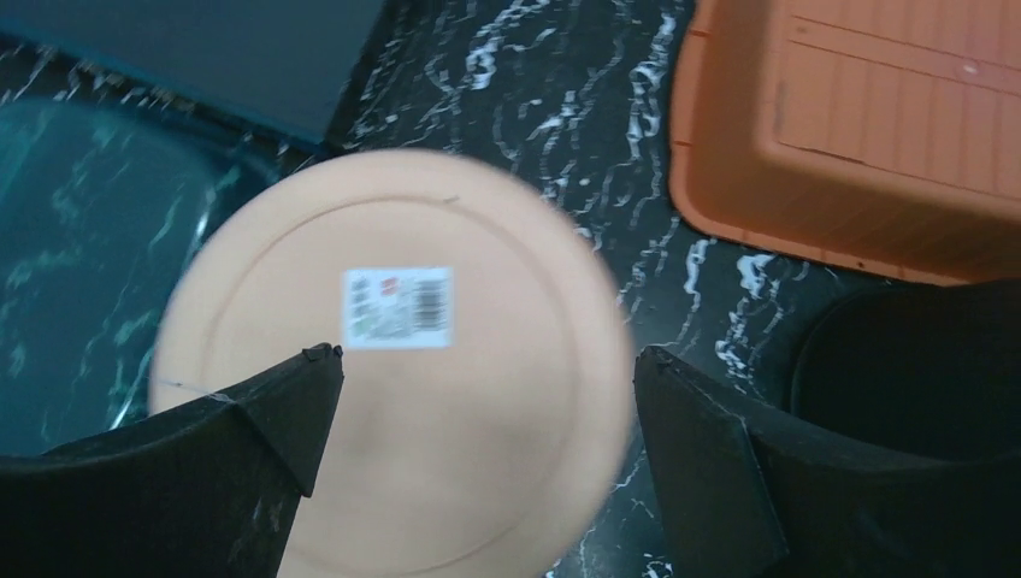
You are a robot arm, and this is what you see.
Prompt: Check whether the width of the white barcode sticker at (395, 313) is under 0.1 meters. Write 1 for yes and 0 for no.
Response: 1

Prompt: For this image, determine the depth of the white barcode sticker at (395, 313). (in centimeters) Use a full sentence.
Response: The white barcode sticker at (395, 313) sits 21.2 centimeters from the camera.

